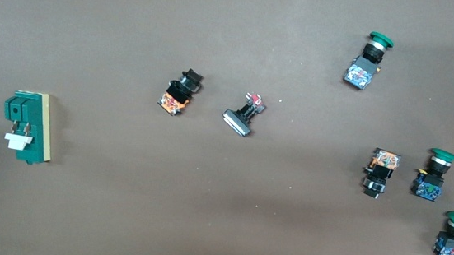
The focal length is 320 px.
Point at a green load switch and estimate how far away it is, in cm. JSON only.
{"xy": [26, 109], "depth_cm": 52.0}
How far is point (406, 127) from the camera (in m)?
0.503
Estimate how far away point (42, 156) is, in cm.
56.4
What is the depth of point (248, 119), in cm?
51.1
